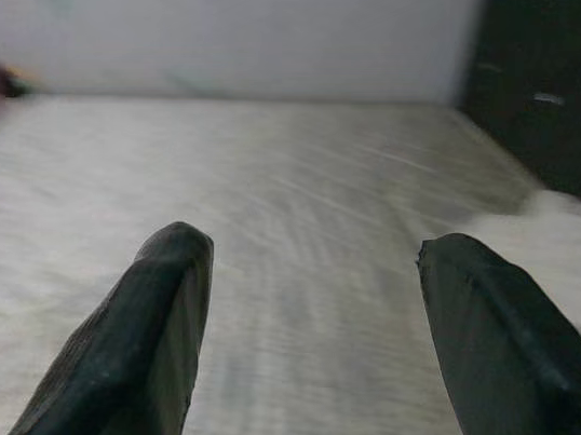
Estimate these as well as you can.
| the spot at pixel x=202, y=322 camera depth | 0.094 metres |
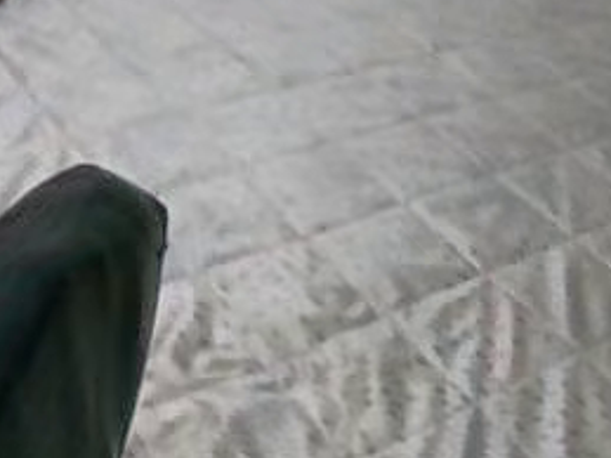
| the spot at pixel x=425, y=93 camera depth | 0.909 metres |
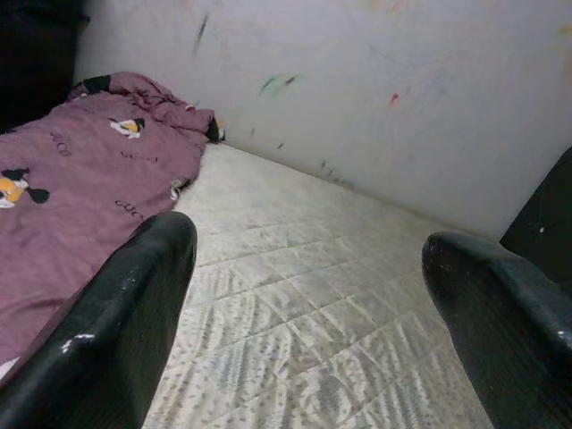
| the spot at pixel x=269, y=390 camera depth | 0.530 metres |
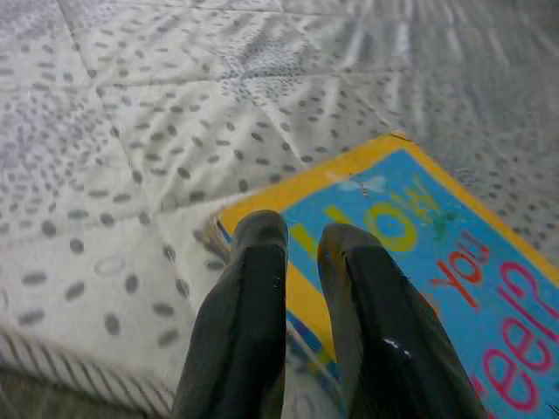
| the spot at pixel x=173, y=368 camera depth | 0.137 metres |
